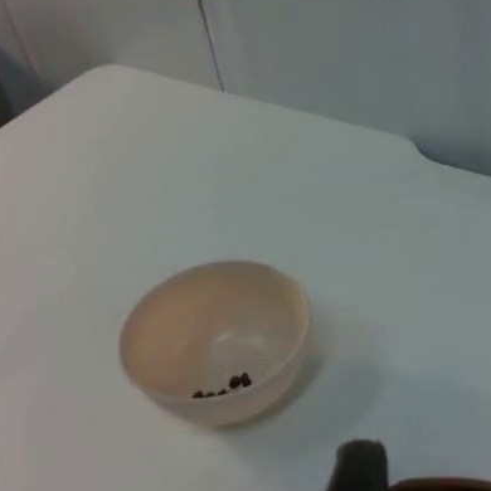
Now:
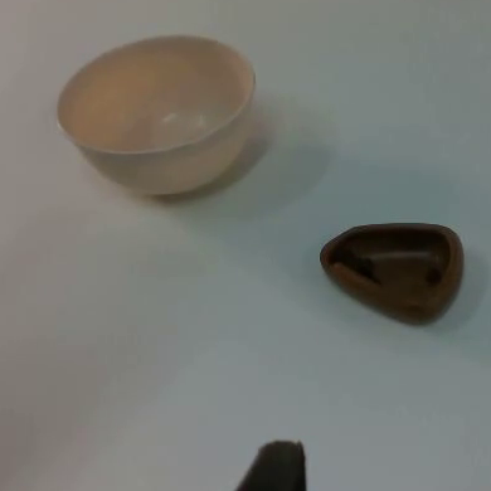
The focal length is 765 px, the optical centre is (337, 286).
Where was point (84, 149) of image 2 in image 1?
[143, 393]
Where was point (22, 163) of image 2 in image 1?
[82, 380]
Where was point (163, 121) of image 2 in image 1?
[218, 338]
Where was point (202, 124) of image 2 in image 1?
[256, 341]
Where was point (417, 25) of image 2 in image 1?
[467, 227]
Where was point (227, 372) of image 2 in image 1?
out of view
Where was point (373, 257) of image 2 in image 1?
out of view
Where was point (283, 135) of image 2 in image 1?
[336, 353]
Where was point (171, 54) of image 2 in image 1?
[229, 278]
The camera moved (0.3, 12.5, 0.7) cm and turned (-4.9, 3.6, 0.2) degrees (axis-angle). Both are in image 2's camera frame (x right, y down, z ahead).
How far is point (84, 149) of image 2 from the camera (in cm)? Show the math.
Same point in image 1: (143, 393)
Lens distortion: small
Corrected for the turn = (143, 393) rotated by (4.9, -3.6, -0.2) degrees = (93, 329)
Shift in y = 329 - 149 = 180 px
Pixels from centre = 329 - 286 = 43 px
Depth = (focal length * move down - pixels from centre * move ahead) / shift = (765 * 12.5 - 43 * 0.7) / 180 = (9562.5 - 30.1) / 180 = 9532.4 / 180 = 53.0 cm
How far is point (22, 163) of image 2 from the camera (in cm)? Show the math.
Same point in image 1: (82, 380)
Lens distortion: small
Corrected for the turn = (82, 380) rotated by (4.9, -3.6, -0.2) degrees = (30, 316)
Shift in y = 316 - 163 = 153 px
Pixels from centre = 316 - 286 = 30 px
Depth = (focal length * move down - pixels from centre * move ahead) / shift = (765 * 12.5 - 30 * 0.7) / 153 = (9562.5 - 21) / 153 = 9541.5 / 153 = 62.4 cm
